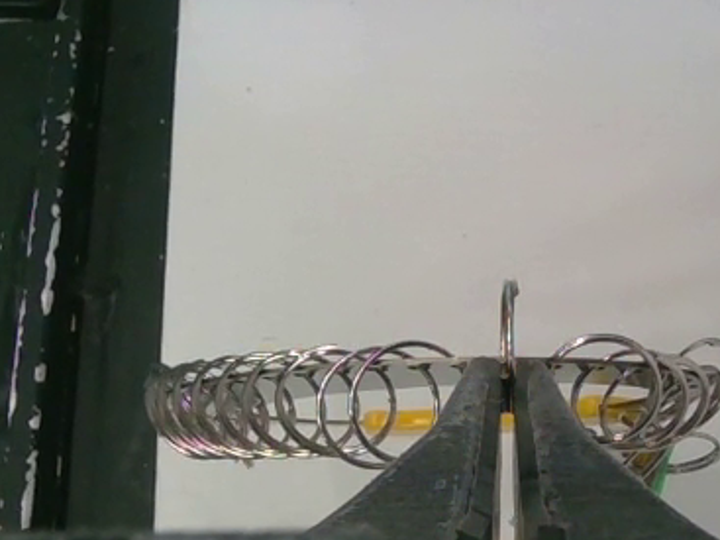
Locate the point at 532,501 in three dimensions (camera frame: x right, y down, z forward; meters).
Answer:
(0.018, 0.025, 0.087)

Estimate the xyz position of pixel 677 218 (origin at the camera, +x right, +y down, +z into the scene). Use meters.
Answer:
(0.144, -0.023, 0.365)

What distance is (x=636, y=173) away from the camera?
37.5 cm

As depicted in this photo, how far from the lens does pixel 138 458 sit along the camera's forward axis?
0.327 meters

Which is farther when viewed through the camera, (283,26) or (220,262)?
(283,26)

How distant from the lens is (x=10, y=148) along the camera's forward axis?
1.233ft

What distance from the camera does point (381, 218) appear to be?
365 mm

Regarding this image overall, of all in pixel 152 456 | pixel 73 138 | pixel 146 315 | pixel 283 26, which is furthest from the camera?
pixel 283 26

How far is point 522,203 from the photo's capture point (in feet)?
1.208

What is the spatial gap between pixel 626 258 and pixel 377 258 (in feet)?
0.355

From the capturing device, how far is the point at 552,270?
35.5 cm

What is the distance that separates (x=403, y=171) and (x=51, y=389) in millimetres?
162

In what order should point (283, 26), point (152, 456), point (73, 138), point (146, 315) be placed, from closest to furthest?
point (152, 456), point (146, 315), point (73, 138), point (283, 26)

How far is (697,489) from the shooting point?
31.5cm

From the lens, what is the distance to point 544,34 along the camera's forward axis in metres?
0.408

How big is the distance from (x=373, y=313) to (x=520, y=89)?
0.133 m

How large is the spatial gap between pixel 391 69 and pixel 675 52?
0.472 ft

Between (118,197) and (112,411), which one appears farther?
(118,197)

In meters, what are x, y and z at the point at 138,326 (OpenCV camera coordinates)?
(-0.083, 0.022, 0.348)

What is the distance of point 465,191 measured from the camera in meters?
0.370

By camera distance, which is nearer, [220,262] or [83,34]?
[220,262]

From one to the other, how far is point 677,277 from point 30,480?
0.865 ft

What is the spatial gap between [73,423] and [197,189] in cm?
10.4
